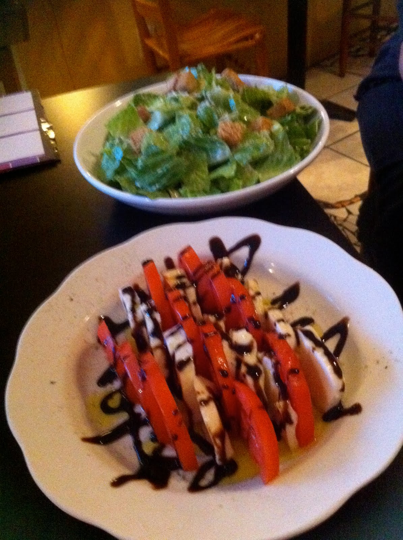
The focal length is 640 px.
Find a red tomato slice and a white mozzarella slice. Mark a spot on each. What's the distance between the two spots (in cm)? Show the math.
Red tomato slice: at (167, 411), depth: about 36.3 cm
White mozzarella slice: at (184, 368), depth: about 38.4 cm
Gap in the image plane: about 2.3 cm
Depth gap = 38.4 - 36.3 = 2.1 cm
Distance = sqrt(gap in the image plane^2 + depth gap^2) = sqrt(2.3^2 + 2.1^2) = 3.1 cm
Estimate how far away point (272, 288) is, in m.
0.469
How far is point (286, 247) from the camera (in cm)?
46.9
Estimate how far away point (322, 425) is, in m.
0.380
